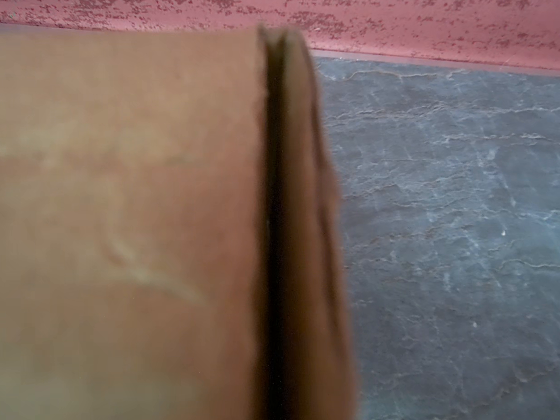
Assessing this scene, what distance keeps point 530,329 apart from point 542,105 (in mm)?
175

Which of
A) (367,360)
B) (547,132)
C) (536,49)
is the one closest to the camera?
(367,360)

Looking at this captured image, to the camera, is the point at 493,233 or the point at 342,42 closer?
the point at 493,233

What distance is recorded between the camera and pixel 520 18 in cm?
25.7

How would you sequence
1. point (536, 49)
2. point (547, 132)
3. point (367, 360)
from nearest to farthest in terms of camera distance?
point (367, 360)
point (547, 132)
point (536, 49)

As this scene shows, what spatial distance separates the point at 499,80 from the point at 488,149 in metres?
0.074

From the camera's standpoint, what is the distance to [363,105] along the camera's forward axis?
246mm

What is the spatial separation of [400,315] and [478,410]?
0.053m

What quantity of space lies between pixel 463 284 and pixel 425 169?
3.00 inches

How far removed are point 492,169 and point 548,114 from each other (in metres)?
0.079

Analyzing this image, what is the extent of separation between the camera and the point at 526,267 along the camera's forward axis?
20.3cm

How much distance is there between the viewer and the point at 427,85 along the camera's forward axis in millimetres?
258

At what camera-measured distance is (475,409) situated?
0.559 ft

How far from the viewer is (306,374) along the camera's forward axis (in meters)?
0.194

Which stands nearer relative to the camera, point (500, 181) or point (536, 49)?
point (500, 181)

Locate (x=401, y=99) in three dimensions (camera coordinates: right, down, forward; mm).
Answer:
(99, -85, 251)

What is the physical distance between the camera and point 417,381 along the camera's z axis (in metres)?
0.174

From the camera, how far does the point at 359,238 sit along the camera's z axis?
0.202m

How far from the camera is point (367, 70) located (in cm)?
26.1

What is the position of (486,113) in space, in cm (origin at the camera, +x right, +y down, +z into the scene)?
(16.4, -7.3, 25.0)

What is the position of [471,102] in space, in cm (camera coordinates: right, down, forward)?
(15.5, -8.3, 25.4)

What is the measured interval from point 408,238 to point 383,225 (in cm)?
1.7
